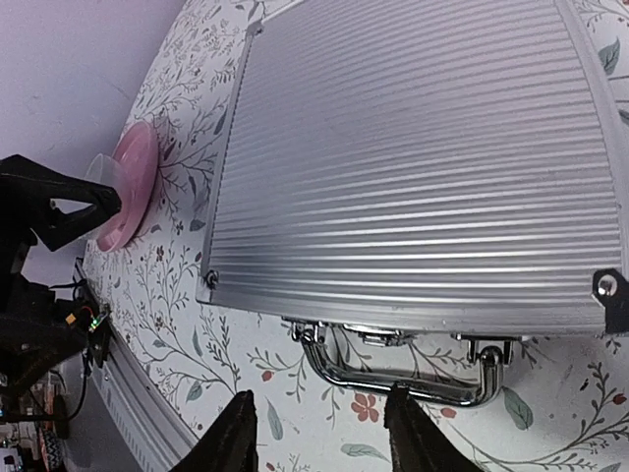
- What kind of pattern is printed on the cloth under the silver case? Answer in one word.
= Floral
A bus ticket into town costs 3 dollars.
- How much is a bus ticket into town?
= 3 dollars
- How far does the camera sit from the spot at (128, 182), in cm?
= 39.4
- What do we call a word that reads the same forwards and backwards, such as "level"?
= A word like that is called a palindrome.
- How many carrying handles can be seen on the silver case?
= There is one carrying handle.
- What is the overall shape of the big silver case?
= Rectangular, like a box
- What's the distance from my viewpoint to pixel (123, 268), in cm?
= 41.2
